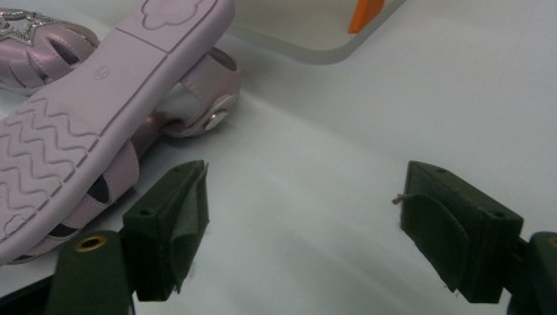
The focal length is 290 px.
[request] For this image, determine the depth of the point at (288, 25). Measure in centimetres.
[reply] Maybe 23.3 centimetres.
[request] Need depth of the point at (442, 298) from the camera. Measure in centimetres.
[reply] Estimated at 11.7 centimetres.
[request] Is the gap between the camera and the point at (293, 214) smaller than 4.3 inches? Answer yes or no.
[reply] no
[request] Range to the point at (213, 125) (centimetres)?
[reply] Maybe 17.4 centimetres.
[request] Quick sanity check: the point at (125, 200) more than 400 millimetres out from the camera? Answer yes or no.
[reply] no
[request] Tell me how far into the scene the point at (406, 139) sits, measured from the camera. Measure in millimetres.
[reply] 164 millimetres from the camera.
